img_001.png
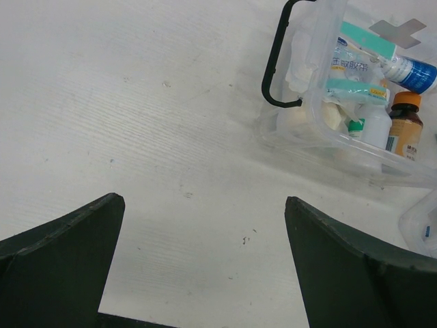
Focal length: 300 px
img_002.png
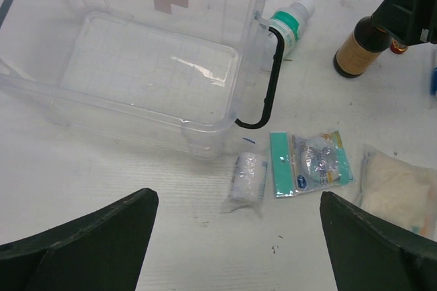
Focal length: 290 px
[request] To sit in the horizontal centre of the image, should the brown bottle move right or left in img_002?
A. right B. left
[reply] B. left
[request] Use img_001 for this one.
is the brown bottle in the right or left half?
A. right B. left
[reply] A. right
